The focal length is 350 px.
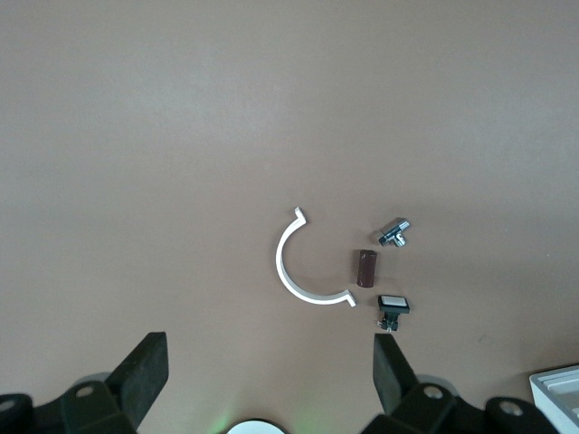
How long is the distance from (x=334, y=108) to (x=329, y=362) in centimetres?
46.6

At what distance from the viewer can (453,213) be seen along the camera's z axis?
0.597m

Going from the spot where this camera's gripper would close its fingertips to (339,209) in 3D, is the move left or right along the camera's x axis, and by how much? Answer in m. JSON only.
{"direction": "right", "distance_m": 0.093}

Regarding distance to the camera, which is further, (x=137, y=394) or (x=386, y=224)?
(x=386, y=224)

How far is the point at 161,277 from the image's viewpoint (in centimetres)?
66.5

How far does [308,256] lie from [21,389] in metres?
0.683

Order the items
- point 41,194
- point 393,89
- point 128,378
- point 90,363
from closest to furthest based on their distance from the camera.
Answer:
point 128,378
point 393,89
point 41,194
point 90,363

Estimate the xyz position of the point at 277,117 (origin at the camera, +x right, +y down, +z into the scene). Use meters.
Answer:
(-0.025, -0.174, 0.588)

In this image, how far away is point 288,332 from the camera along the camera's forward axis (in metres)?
0.667

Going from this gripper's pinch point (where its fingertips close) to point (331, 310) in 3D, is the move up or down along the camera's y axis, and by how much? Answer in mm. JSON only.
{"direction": "down", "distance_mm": 104}

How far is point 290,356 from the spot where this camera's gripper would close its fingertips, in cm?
55.1

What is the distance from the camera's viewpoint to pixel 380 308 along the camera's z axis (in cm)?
61.7

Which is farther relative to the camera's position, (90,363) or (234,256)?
(90,363)

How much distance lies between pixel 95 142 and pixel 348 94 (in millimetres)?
452

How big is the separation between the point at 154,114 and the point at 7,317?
0.525 metres

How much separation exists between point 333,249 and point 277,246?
3.97 inches

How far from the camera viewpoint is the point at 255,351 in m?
0.681

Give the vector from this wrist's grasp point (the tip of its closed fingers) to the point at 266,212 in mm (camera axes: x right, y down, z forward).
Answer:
(-36, -76, 459)

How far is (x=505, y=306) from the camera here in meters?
0.622

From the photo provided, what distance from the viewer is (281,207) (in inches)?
24.39

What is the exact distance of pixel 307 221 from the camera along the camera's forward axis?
62.1 cm

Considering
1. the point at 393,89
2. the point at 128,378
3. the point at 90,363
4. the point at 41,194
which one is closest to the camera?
the point at 128,378

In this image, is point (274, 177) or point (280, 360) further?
point (280, 360)

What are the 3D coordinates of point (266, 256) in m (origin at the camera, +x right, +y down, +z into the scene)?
(-0.047, 0.065, 0.640)

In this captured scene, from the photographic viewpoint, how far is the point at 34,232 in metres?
0.668

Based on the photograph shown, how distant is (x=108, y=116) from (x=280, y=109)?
304 mm

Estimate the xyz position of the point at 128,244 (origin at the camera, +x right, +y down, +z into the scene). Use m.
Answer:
(-0.309, 0.045, 0.657)
